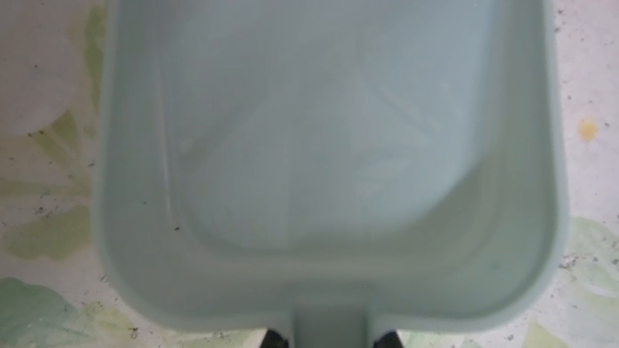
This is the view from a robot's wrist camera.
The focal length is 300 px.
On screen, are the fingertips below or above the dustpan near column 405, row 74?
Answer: Below
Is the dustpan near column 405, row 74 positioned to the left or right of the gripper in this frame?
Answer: Right
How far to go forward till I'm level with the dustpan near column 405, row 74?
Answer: 49 millimetres
